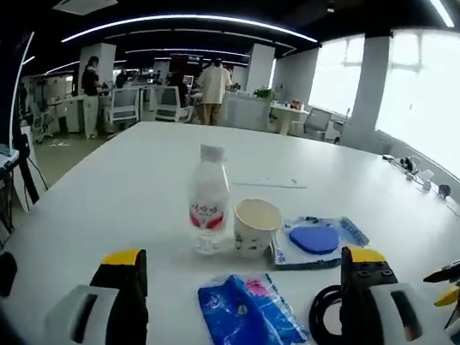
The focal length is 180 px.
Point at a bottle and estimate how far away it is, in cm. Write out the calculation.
Pixel: (210, 193)
Edge pixels: (189, 199), (229, 199)
Span in the image = 229 - 189 = 40 px
True span ≈ 4.9 cm
Distance from the camera = focal length * true span / span in the image = 180 * 4.9 / 40 = 22.1 cm
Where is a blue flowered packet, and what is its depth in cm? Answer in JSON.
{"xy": [241, 320], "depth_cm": 16.1}
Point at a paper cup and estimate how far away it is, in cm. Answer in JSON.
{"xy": [258, 217], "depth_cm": 26.3}
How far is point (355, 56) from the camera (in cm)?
248.9
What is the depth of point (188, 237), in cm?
28.7
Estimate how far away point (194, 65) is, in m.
2.913
